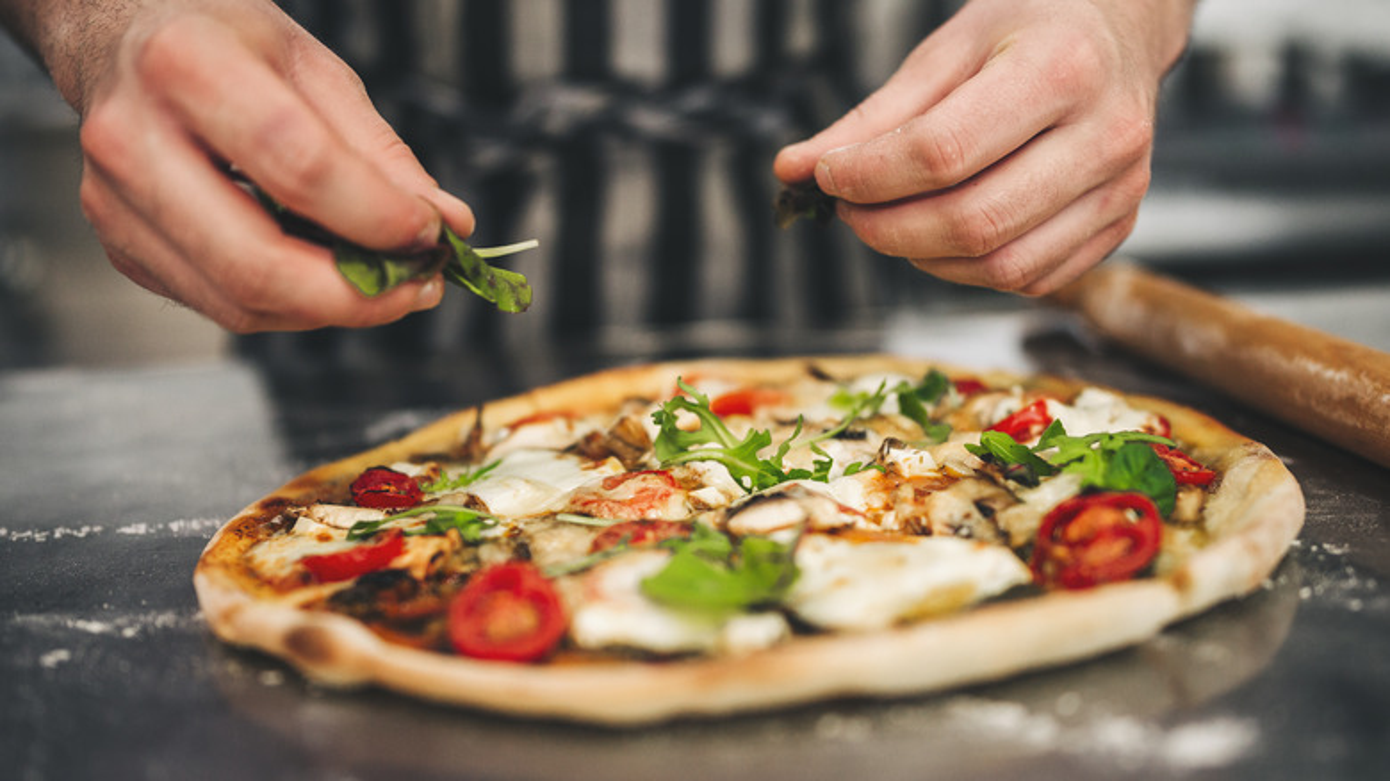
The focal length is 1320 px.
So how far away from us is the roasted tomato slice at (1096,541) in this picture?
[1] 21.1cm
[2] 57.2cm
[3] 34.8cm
[3] 34.8cm
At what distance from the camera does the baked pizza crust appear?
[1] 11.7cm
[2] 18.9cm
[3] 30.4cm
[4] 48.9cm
[3] 30.4cm
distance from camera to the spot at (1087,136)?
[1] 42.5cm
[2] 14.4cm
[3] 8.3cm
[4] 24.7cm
[1] 42.5cm
